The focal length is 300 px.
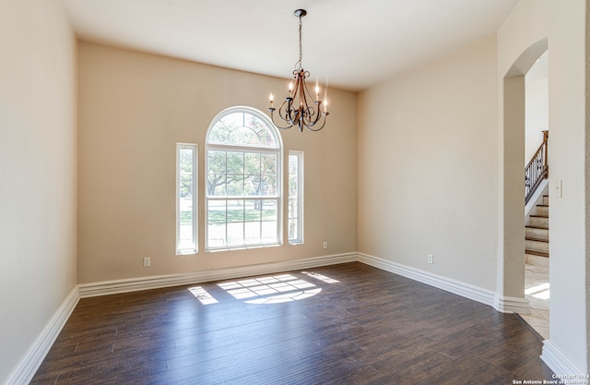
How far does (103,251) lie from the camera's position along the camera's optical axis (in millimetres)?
3717

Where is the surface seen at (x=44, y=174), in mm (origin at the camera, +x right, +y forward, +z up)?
(-2020, 2451, 149)

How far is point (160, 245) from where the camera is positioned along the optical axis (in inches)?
158

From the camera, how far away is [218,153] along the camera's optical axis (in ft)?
14.5

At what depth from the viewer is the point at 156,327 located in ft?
9.31

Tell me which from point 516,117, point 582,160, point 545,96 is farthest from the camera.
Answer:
point 545,96

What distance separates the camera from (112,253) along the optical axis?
3.76m

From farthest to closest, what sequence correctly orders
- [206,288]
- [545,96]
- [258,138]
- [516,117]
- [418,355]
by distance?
[545,96] > [258,138] > [206,288] > [516,117] > [418,355]

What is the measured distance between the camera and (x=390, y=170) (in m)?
4.86

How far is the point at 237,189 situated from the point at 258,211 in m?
0.49

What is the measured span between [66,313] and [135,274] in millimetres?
929

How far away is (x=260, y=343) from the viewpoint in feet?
8.32

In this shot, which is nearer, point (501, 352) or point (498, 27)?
point (501, 352)

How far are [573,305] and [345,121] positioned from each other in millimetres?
4084

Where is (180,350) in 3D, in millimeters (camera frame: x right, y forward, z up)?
(-920, 2434, -1263)

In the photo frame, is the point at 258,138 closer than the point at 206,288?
No

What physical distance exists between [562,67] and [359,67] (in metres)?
2.61

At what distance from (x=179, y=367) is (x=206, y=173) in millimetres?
2647

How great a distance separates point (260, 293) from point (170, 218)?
1562mm

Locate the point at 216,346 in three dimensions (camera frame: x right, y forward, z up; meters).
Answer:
(-0.65, 2.49, -1.26)

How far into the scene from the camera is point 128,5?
2.88m

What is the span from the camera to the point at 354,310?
3.25 metres

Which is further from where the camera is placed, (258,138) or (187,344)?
(258,138)
